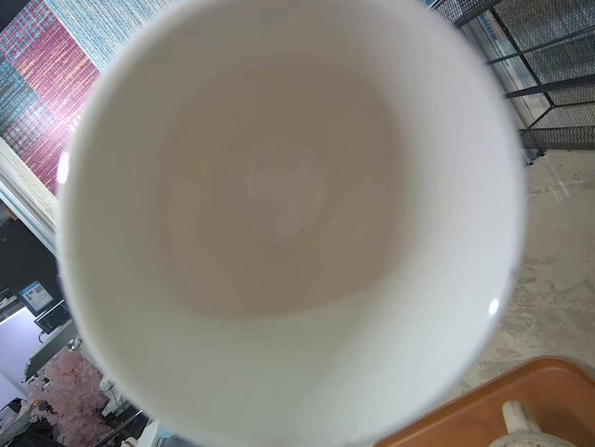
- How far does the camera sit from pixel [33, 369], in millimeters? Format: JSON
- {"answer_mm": 808}
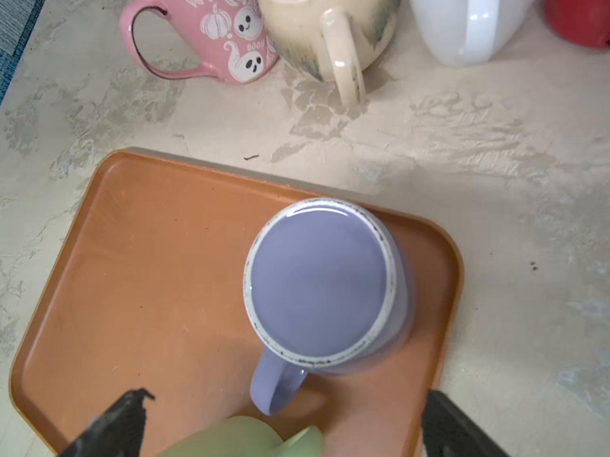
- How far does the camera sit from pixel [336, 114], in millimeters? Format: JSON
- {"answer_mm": 275}
